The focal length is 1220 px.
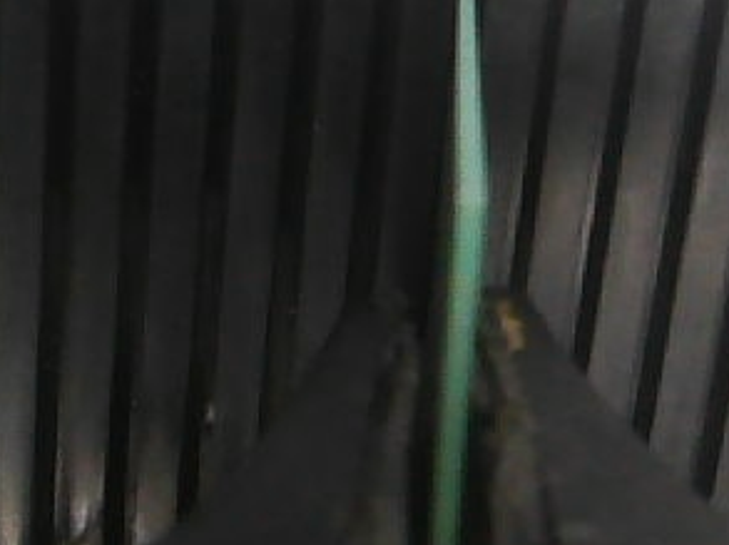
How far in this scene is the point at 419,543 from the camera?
95mm

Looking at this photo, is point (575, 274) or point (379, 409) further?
point (575, 274)

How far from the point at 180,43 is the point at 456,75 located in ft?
0.11

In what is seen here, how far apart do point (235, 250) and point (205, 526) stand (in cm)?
7.1

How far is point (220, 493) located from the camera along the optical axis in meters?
0.09

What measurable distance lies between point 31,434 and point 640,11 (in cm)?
9.3

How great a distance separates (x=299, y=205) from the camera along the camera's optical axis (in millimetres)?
149

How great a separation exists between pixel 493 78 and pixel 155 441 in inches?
2.50

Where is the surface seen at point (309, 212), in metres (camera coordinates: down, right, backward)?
(-0.007, -0.007, -0.147)

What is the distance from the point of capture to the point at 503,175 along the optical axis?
0.14 m

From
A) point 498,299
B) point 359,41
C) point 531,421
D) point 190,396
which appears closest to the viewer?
point 531,421

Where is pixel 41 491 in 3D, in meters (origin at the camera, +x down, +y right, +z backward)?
(0.028, -0.041, -0.166)

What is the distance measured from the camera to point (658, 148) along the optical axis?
143mm

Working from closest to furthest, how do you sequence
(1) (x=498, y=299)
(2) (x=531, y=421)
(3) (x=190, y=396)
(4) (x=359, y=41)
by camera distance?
(2) (x=531, y=421), (1) (x=498, y=299), (4) (x=359, y=41), (3) (x=190, y=396)

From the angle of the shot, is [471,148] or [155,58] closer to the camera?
[471,148]

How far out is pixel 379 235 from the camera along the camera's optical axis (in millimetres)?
148

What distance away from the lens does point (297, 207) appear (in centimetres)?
14.9

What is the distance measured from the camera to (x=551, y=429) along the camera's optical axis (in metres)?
0.09

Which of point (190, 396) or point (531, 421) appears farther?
point (190, 396)

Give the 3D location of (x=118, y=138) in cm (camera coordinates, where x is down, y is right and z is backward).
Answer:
(-1.6, -2.9, -14.6)

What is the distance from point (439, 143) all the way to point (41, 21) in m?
0.05

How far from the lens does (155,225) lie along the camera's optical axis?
15.0 centimetres

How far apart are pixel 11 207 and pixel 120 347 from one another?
22 millimetres
